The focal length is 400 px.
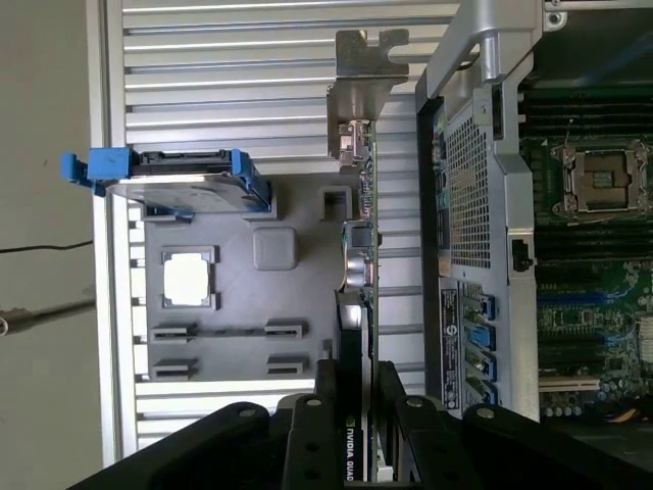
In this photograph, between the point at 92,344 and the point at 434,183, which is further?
the point at 92,344

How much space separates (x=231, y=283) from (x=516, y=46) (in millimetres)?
311

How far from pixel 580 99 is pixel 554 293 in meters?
0.192

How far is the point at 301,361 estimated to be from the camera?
38.9cm

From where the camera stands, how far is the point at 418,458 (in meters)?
0.084

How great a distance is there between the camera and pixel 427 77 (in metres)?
0.364

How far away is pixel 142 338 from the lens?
16.32 inches

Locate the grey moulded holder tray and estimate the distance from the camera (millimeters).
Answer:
(240, 307), 407 millimeters

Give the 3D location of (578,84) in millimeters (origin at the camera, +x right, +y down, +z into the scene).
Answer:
(244, -161, 388)

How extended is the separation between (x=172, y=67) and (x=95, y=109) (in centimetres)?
9.1

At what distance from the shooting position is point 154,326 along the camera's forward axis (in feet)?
1.330

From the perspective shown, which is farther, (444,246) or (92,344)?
(92,344)

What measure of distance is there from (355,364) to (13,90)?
1.583 m

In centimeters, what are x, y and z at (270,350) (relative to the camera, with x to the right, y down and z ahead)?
(-5.7, 10.2, 40.7)

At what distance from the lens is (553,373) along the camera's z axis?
39.0 cm

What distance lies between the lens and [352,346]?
15.3cm

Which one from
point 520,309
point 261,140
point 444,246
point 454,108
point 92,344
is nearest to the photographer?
point 520,309

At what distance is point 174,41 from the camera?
0.415m
